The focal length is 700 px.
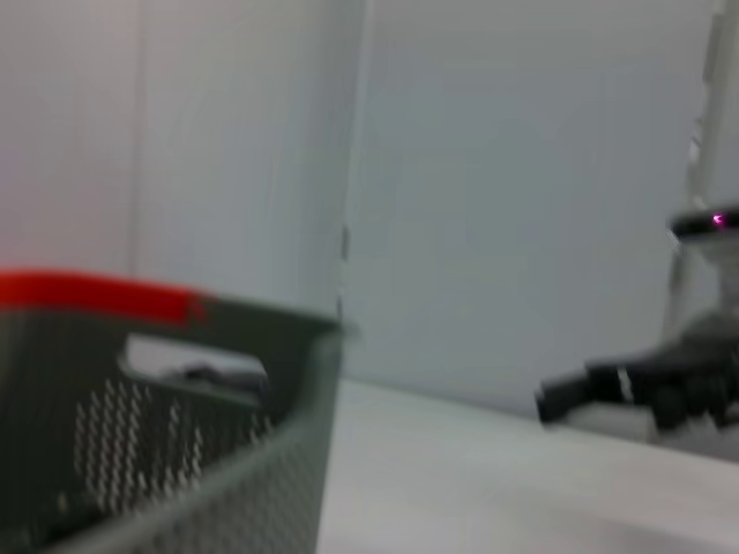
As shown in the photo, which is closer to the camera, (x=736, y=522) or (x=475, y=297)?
(x=736, y=522)

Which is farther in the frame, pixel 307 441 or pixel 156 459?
pixel 156 459

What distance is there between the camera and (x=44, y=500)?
475 millimetres

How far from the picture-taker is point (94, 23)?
0.50 m

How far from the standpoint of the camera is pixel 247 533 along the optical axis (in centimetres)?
29.2

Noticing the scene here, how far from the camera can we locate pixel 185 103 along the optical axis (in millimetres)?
598

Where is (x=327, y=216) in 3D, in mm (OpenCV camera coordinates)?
(-44, -81, 869)

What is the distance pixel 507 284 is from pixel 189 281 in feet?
1.32

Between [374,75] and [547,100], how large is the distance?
0.22 m

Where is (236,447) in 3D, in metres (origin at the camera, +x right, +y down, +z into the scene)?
(-0.079, 0.104, 0.442)

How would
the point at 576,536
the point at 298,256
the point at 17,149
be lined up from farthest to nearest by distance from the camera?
the point at 298,256 > the point at 576,536 > the point at 17,149

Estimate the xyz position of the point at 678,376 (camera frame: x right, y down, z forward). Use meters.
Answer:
(0.192, 0.058, 0.433)

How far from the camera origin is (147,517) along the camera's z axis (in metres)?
0.23

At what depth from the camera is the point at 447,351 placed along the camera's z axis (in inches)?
35.58

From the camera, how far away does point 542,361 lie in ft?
2.84

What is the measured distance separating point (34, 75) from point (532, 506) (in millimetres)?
519

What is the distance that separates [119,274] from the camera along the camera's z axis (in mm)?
561

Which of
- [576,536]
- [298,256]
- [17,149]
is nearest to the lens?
[17,149]

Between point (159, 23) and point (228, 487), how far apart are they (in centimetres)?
42.0

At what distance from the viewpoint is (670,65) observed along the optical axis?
0.78 metres

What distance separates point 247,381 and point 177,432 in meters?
0.07

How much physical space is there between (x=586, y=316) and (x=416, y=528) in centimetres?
38.6

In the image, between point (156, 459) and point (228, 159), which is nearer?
point (156, 459)
